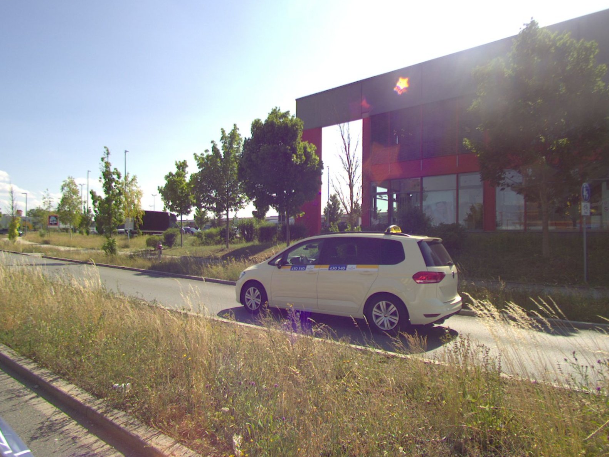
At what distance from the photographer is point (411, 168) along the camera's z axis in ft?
82.2

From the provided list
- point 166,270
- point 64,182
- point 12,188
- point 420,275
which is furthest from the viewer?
point 64,182

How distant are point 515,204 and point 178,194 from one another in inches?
942

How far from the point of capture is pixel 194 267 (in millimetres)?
14614

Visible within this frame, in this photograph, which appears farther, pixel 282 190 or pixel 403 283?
pixel 282 190

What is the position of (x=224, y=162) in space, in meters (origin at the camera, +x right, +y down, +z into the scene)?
(-5.06, -4.03, 24.29)

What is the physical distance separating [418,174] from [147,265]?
16.9 m

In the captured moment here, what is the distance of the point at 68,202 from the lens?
4141cm

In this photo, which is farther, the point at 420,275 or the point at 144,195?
the point at 144,195

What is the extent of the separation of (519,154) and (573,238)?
5033mm

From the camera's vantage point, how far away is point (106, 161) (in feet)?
68.2

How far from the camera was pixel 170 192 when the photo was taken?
1102 inches

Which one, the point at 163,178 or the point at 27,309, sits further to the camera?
the point at 163,178

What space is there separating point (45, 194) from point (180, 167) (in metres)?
34.8

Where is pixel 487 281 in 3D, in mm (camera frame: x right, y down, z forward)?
(2522, 715, 5373)

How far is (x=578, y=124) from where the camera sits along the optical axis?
1343 cm

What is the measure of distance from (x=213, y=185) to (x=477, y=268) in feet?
69.3

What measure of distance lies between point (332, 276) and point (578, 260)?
479 inches

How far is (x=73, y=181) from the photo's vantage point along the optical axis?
4272 centimetres

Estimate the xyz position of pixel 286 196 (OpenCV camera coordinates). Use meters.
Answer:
(-1.02, -1.76, 21.61)

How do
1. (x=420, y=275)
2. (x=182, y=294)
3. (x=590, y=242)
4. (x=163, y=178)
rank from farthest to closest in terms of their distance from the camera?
(x=163, y=178)
(x=590, y=242)
(x=182, y=294)
(x=420, y=275)

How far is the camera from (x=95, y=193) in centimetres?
2080

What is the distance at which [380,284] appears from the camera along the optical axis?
6.09 meters
